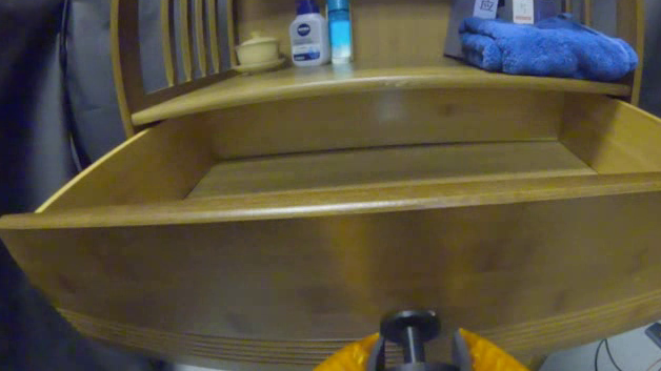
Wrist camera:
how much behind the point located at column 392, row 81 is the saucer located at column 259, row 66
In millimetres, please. Depth difference is 242 mm.
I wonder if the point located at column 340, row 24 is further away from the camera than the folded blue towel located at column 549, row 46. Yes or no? Yes.
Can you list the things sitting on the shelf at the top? Lidded cup on a saucer, two bottles, boxes, blue towel
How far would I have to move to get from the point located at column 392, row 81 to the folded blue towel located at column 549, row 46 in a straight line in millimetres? Just about 157 mm.
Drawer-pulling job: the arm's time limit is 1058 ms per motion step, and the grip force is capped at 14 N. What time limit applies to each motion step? Each motion step has a time limit of 1058 ms.
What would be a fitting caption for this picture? An open, empty wooden drawer
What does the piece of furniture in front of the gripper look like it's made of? Wood
